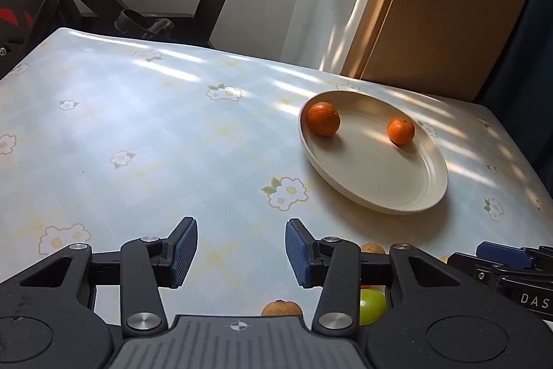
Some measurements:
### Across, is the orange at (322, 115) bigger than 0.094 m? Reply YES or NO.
NO

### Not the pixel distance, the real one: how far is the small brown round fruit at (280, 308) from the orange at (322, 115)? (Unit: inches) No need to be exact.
roughly 9 in

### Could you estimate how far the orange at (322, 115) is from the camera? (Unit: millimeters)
roughly 359 mm

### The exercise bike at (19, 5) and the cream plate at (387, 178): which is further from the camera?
the exercise bike

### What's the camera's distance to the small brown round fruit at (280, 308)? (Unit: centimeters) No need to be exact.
roughly 20 cm

